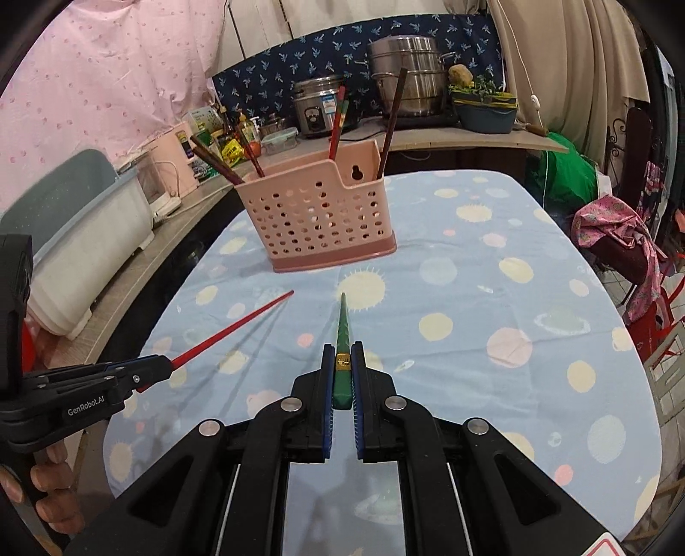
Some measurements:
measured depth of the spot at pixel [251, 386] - 257mm.
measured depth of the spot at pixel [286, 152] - 889mm.
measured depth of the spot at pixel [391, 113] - 236mm.
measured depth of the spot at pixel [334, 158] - 319mm.
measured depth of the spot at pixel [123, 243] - 414mm.
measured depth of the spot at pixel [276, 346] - 290mm.
